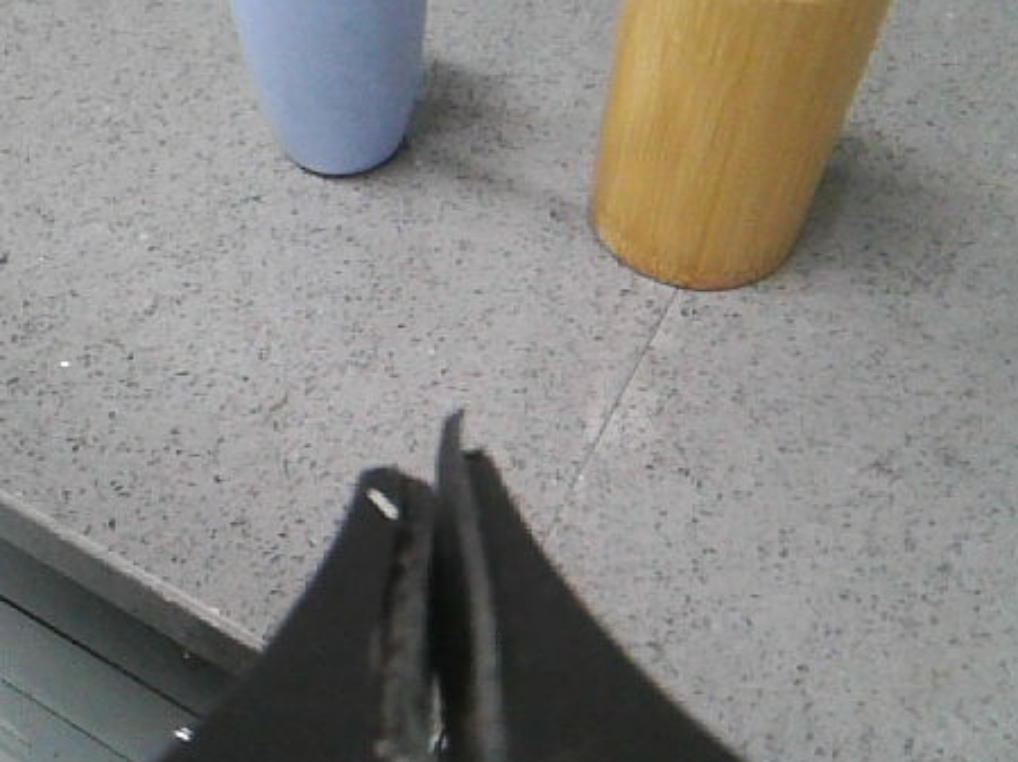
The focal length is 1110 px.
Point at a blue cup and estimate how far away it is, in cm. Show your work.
Position in the image: (333, 32)
Endpoints: (234, 14), (424, 14)
Size in the image = 424 - 234 = 190 px
True size ≈ 6.8 cm
Depth = focal length · true size / size in the image = 1110 · 6.8 / 190 = 39.7 cm
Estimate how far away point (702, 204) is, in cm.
37.9
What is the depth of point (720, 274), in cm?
40.4
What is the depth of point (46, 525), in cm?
35.3
